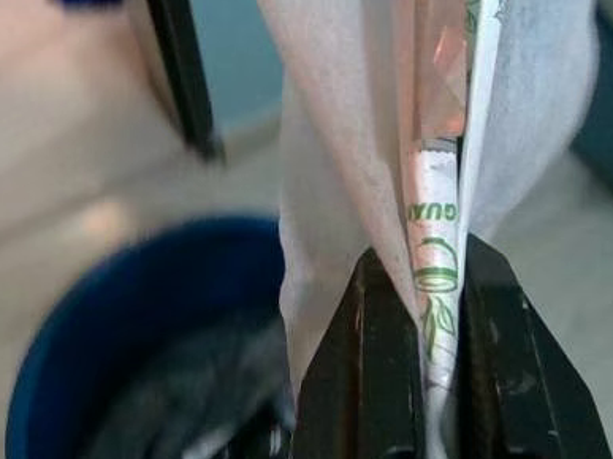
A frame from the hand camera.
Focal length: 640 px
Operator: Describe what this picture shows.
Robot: A black gripper holds thin, whitish wrapper-like material with green printing, with a blue round container blurred on the floor behind it.
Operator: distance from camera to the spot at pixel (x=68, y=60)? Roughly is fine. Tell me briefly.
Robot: The camera is 931 mm from the spot at pixel (x=68, y=60).
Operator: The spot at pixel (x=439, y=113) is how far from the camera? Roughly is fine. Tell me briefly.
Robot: Somewhere near 79 mm.
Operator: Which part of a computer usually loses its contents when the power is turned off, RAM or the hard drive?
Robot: RAM
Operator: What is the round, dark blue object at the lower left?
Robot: A bin or bucket
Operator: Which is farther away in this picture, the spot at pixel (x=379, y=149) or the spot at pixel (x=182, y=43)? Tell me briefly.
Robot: The more distant is the spot at pixel (x=182, y=43).
